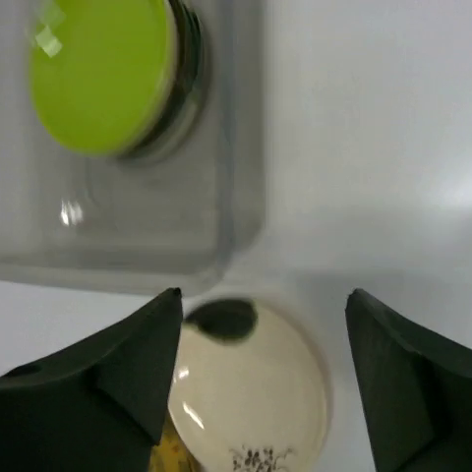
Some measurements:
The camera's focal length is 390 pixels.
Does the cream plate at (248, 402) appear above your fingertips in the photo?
No.
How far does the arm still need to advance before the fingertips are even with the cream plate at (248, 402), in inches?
1.0
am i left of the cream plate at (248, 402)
No.
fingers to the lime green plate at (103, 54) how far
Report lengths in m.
0.261
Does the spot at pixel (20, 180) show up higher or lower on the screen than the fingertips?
Higher.
